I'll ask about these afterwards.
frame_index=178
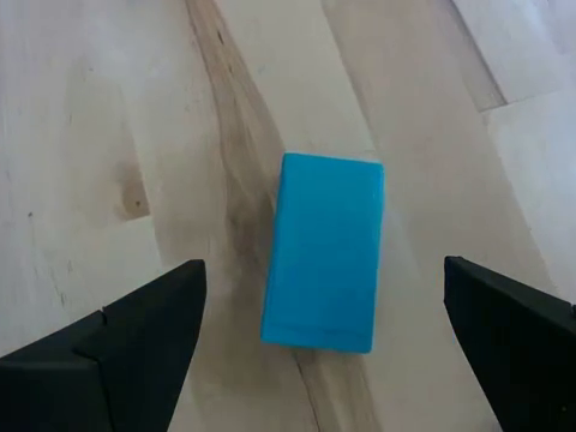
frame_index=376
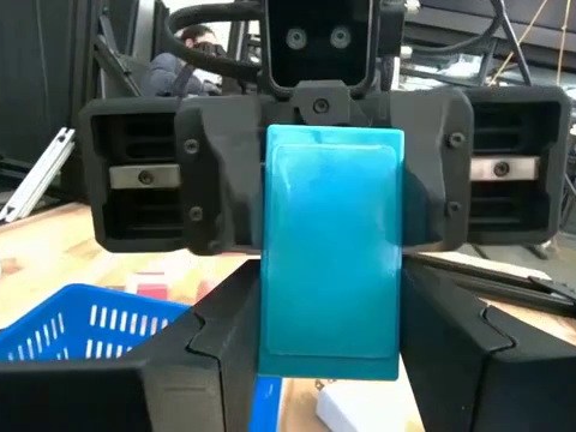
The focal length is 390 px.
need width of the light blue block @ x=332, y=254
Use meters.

0.033

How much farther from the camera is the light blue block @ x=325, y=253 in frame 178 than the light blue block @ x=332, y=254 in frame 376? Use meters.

0.039

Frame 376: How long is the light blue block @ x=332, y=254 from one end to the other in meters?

0.060

